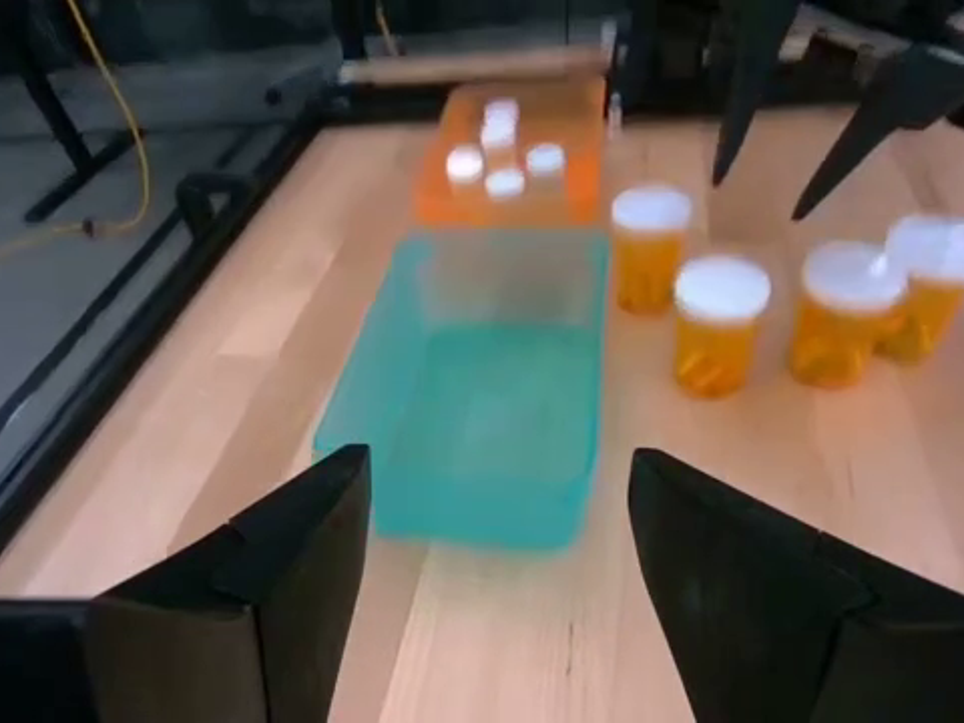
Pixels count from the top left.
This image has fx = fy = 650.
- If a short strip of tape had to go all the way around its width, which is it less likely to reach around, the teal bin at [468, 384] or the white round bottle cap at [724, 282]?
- the teal bin
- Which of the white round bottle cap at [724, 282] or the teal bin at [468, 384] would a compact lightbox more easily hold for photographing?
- the white round bottle cap
